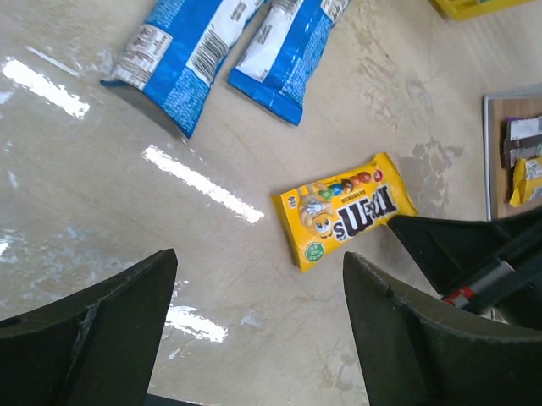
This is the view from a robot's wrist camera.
* **sensor-to-point at (422, 359) distance (centimeters):** 7.1
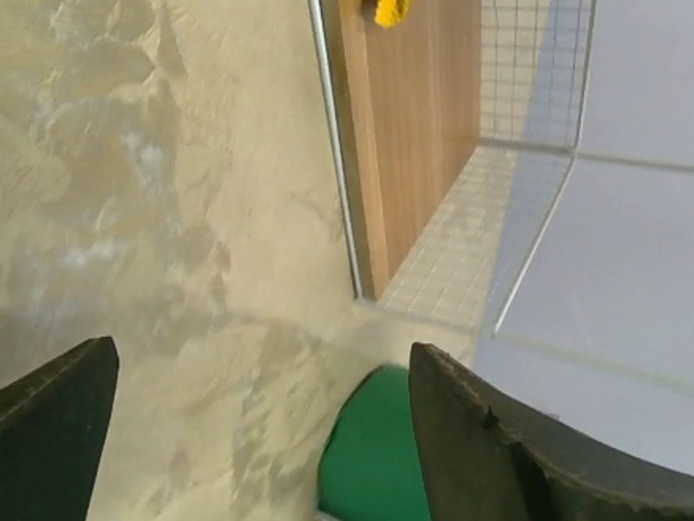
* **sensor-to-point at (340, 439) distance (centimeters):** 37.3
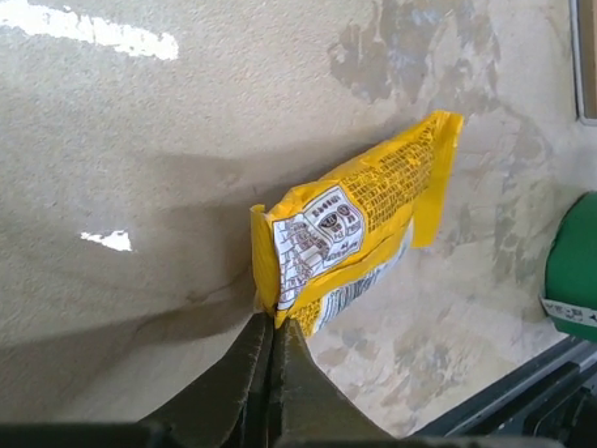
* **sensor-to-point at (174, 35) distance (centimeters):** 13.6
